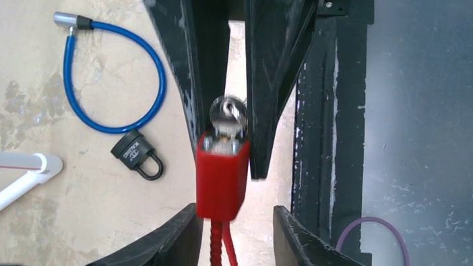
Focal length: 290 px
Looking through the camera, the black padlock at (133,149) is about 0.474 meters away.
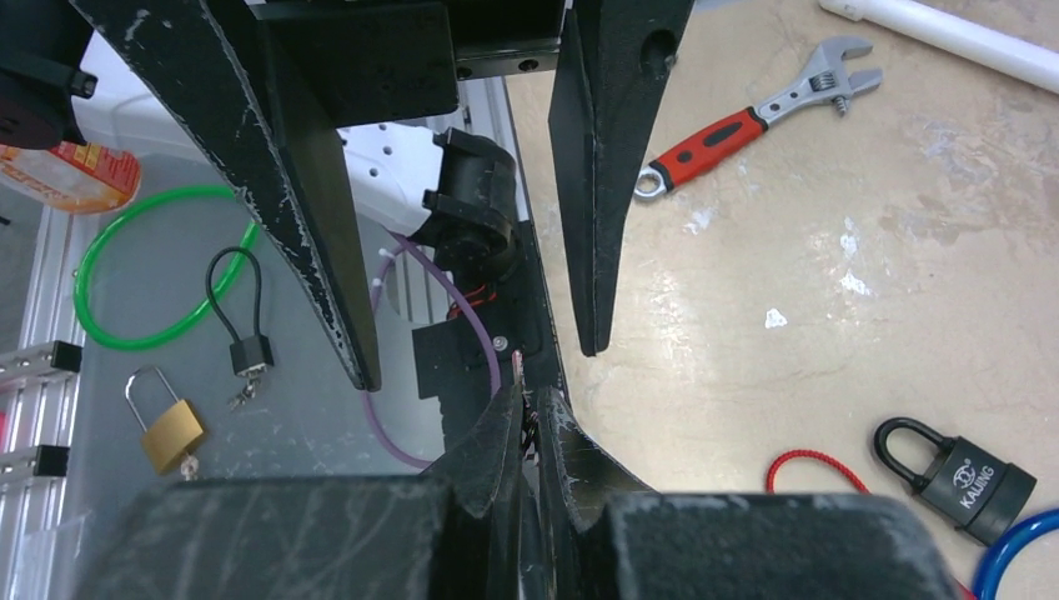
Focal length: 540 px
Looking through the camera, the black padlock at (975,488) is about 0.355 meters away.
